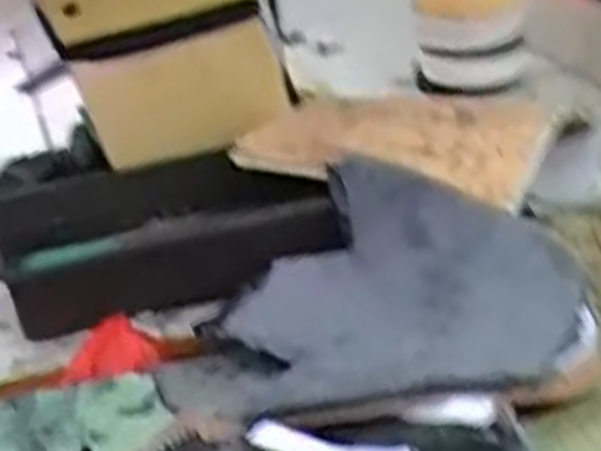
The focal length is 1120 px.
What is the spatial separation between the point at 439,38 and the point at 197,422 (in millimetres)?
433

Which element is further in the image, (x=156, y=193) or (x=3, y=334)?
(x=156, y=193)

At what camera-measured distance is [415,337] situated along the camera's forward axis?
1.988 feet

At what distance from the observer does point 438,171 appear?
69.8 centimetres

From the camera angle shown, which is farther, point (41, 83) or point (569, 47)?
point (41, 83)

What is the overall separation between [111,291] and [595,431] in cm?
29.7

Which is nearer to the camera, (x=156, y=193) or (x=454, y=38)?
(x=156, y=193)

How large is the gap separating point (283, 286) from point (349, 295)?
4.0cm

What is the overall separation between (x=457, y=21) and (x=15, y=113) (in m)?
0.425

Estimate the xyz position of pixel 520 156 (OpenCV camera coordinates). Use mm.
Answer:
(141, -44, 713)

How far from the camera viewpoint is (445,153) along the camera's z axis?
0.696 metres

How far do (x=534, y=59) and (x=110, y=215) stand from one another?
1.223 ft

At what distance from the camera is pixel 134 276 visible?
26.76 inches

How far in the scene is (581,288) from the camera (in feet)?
1.983

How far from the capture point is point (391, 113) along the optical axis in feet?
2.456

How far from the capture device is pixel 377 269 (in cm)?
65.0

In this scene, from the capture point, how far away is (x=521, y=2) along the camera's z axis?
2.867ft

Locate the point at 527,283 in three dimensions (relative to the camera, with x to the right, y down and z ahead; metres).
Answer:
(0.125, 0.032, 0.611)

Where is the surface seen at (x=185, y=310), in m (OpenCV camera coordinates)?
(-0.069, 0.051, 0.682)

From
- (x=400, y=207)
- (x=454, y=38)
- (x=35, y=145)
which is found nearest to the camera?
(x=400, y=207)

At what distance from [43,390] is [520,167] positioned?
1.056 feet

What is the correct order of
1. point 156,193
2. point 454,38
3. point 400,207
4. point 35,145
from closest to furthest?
point 400,207 → point 156,193 → point 454,38 → point 35,145

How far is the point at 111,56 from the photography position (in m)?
0.778
